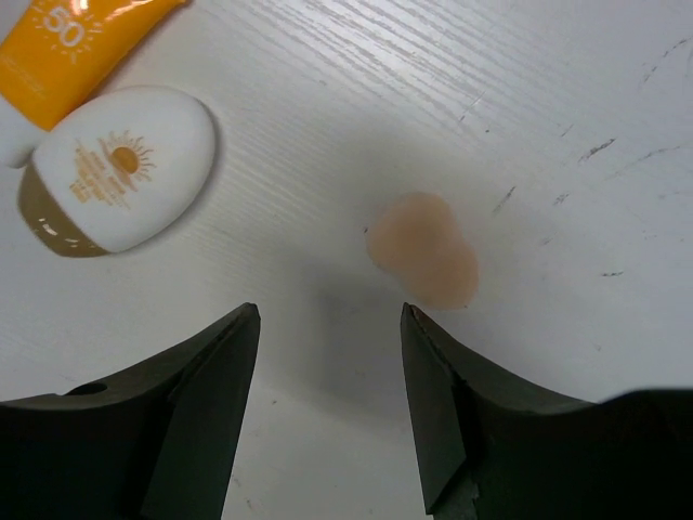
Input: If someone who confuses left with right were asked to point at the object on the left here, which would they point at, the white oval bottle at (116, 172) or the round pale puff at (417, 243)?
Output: The round pale puff.
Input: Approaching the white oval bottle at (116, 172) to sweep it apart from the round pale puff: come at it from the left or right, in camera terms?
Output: Right.
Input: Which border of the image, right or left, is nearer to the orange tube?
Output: Left.
